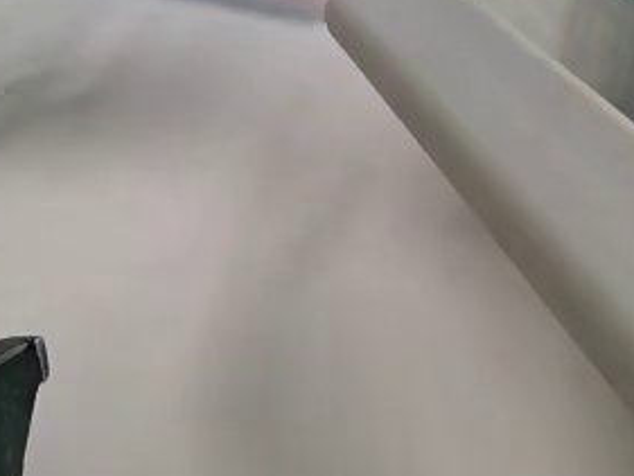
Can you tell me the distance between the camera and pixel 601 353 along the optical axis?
0.329ft

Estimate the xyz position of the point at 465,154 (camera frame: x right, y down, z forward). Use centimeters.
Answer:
(2.2, -1.2, 13.3)

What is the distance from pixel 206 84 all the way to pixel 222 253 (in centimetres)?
14.5

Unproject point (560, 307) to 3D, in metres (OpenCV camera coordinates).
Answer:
(0.030, 0.009, 0.109)

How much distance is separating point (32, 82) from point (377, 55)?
0.948 feet

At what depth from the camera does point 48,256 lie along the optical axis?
0.986 ft

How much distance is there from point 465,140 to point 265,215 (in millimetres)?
205

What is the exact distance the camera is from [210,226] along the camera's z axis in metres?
0.325

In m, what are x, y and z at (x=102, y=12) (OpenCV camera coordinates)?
(-0.117, -0.123, 0.501)

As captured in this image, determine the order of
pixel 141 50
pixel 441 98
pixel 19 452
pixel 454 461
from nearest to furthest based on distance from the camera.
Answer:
pixel 19 452, pixel 441 98, pixel 454 461, pixel 141 50

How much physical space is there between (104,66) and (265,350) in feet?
0.735

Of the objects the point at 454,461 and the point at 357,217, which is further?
the point at 357,217

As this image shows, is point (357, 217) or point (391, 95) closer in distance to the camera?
point (391, 95)

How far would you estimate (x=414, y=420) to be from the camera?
0.244 m

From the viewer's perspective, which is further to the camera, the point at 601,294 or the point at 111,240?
the point at 111,240

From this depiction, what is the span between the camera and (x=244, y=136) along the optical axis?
1.273 feet

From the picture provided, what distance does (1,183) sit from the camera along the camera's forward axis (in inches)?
13.25

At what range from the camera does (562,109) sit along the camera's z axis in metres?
0.122

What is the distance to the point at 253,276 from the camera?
0.299m

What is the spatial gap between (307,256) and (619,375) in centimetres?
21.9

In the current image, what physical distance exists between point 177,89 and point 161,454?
235 millimetres

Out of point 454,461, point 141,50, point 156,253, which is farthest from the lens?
point 141,50

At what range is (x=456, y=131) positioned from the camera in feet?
0.447
